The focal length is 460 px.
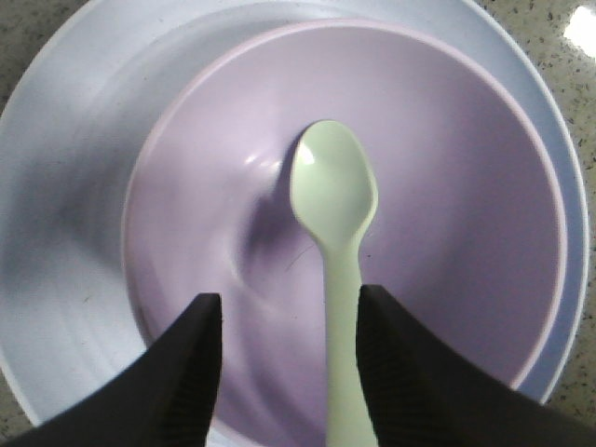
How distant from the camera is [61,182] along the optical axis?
0.167 metres

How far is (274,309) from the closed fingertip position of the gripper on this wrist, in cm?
5.9

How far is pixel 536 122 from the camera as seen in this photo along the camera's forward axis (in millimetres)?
185

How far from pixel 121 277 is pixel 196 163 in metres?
0.052

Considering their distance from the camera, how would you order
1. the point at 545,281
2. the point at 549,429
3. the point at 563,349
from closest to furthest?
the point at 549,429 → the point at 545,281 → the point at 563,349

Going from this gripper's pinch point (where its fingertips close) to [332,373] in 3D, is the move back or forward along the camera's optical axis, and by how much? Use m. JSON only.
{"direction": "forward", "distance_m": 0.026}

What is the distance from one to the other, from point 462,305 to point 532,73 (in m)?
0.096

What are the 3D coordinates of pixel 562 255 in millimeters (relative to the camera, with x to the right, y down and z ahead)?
(88, 17, 149)

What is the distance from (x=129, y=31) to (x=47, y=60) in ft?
0.098

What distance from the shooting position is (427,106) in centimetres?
17.0

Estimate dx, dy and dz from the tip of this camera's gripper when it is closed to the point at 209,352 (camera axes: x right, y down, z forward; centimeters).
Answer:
(-1.7, 0.3, -1.9)

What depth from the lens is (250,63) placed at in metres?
0.148

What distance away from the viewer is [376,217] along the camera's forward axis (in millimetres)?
185

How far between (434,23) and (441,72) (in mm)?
38

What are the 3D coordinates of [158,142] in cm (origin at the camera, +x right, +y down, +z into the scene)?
(-3.9, -1.9, 14.0)

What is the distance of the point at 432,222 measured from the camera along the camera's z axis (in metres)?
0.179

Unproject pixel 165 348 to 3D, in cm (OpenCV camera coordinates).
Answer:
(-2.3, 2.7, 8.7)

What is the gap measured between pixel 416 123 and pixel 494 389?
119mm

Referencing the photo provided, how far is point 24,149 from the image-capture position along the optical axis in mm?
161

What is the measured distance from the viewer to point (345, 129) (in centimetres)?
17.9

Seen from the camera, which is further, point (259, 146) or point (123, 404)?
point (259, 146)

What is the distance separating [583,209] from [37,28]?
0.223 m

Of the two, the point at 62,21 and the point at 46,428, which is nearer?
the point at 46,428

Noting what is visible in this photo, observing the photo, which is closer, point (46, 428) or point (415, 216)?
point (46, 428)

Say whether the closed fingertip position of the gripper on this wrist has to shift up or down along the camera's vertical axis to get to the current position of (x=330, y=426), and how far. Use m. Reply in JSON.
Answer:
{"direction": "down", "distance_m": 0.038}

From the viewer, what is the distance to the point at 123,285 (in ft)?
0.554

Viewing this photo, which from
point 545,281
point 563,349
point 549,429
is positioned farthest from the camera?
point 563,349
